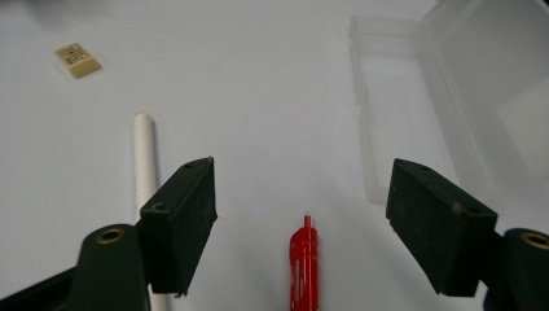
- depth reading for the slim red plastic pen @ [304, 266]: 0.152 metres.
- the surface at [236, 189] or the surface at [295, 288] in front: The surface at [295, 288].
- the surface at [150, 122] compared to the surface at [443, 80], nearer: The surface at [150, 122].
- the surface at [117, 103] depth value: 0.235 metres.
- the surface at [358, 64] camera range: 0.274 metres.
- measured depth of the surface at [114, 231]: 0.067 metres.
